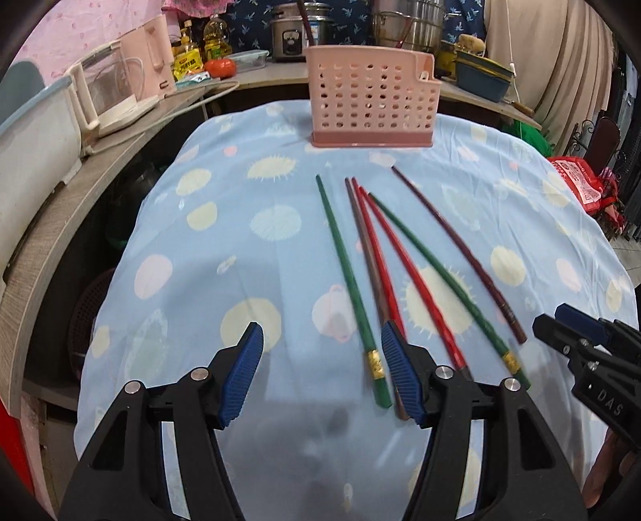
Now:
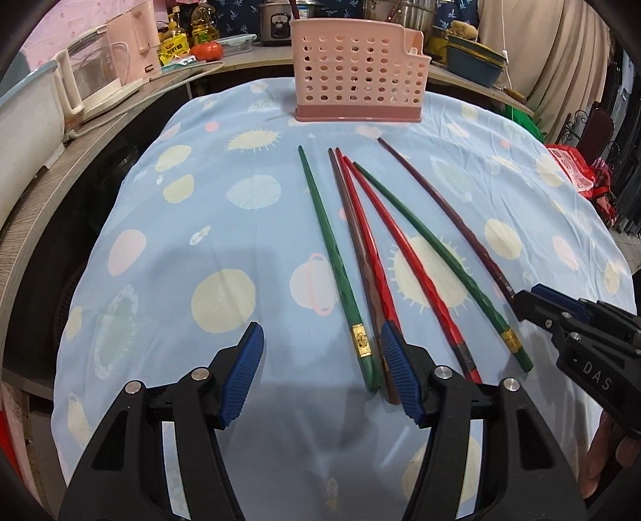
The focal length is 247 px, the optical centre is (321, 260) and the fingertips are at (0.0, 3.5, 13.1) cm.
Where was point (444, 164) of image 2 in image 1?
[454, 192]
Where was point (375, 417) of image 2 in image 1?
[386, 433]
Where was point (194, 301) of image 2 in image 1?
[223, 328]
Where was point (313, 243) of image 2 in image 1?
[332, 275]
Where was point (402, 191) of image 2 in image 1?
[414, 222]
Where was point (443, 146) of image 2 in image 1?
[454, 173]
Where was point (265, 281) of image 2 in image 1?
[289, 310]
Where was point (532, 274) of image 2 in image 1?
[534, 299]
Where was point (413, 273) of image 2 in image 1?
[423, 302]
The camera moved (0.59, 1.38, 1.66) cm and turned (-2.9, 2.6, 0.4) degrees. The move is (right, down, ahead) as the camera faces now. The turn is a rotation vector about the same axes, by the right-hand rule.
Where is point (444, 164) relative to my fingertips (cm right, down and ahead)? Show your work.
Match in image 1: (454, 192)
Lens distortion: too large to triangulate
Depth: about 23.9 cm
Right of the camera: about 13.9 cm
Down from the camera: about -10.8 cm
From the fingertips = (right, down, depth) - fingertips = (13.9, -10.8, 23.9) - (0.0, 3.5, 13.1) = (13.9, -14.3, 10.8) cm
Would closing now pinch that exact spot? no
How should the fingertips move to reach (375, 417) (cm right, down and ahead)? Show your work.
Match in image 1: (386, 433)
Lens distortion: too large to triangulate
Depth: about 11.1 cm
Right of the camera: about 3.0 cm
Down from the camera: about 8.5 cm
From the fingertips = (right, down, depth) - fingertips = (3.0, 8.5, 11.1) - (0.0, 3.5, 13.1) = (3.0, 5.0, -2.0) cm
Would closing now pinch that exact spot? no
